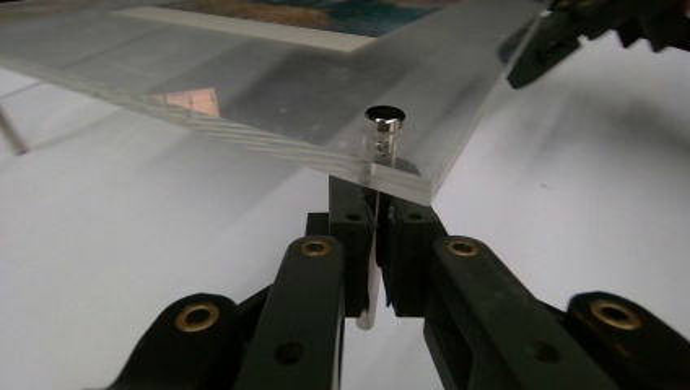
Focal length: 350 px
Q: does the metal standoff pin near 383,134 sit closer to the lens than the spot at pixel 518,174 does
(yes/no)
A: Yes
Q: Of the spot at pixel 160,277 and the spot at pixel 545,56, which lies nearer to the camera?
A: The spot at pixel 160,277
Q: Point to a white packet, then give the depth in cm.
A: Not in this picture
